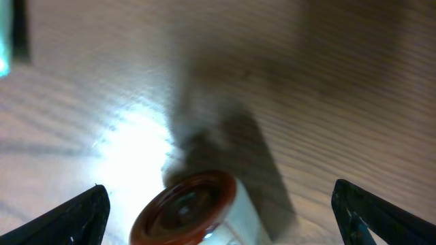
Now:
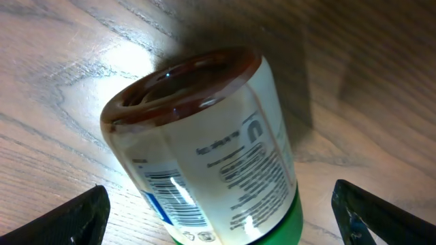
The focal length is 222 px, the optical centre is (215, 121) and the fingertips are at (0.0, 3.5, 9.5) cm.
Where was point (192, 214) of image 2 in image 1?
out of view
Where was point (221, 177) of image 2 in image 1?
out of view
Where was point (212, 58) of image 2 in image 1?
[205, 178]
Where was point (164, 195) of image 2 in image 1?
out of view
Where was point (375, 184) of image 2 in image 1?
out of view
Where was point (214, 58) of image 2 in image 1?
[207, 179]
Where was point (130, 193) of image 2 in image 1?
out of view
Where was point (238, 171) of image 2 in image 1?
out of view
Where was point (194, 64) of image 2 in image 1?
[192, 182]
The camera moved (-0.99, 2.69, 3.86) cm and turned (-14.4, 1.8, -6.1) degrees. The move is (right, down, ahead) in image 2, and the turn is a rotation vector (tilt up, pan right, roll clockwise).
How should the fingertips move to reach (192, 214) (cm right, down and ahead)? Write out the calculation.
Match in image 1: out of view, so can't triangulate
Depth by eye ~ 8.1 cm
Right of the camera = (x - centre x) * depth / focal length = (192 - 215) * 8.1 / 222 = -0.8 cm
Down from the camera = (y - centre y) * depth / focal length = (214 - 121) * 8.1 / 222 = 3.4 cm
From the fingertips = (right, down, depth) - fingertips = (-0.8, 3.4, 8.1) - (0.0, 3.5, 9.5) = (-0.8, -0.1, -1.4) cm
Between the fingers? yes
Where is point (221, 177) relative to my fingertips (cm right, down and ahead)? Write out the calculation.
Match in image 1: out of view, so can't triangulate
Depth by eye ~ 7.5 cm
Right of the camera = (x - centre x) * depth / focal length = (221 - 215) * 7.5 / 222 = 0.2 cm
Down from the camera = (y - centre y) * depth / focal length = (177 - 121) * 7.5 / 222 = 1.9 cm
From the fingertips = (right, down, depth) - fingertips = (0.2, 1.9, 7.5) - (0.0, 3.5, 9.5) = (0.2, -1.6, -2.0) cm
Between the fingers? no
